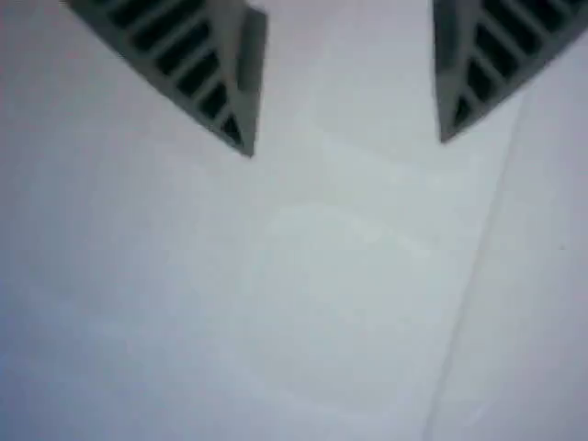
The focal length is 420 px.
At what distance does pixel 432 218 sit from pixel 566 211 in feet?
0.281

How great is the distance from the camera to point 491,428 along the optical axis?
279 millimetres

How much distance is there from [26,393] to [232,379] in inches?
4.80

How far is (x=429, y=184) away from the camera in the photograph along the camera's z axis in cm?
25.0

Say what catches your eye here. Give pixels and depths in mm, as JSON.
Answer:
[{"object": "white sheet", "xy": [303, 303], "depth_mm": 254}]

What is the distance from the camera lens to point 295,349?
259 mm

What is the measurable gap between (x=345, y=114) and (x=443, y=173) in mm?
69

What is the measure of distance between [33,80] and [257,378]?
0.211 meters

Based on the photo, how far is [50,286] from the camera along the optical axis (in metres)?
0.239

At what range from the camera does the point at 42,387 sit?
9.77 inches

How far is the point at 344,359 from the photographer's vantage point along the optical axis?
262 millimetres

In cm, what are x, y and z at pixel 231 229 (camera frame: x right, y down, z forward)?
(-3.0, 0.8, 24.3)

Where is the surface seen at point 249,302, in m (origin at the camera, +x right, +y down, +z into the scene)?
(-0.021, 0.053, 0.251)

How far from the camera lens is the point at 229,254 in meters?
0.246

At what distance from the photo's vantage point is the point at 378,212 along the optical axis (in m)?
0.250
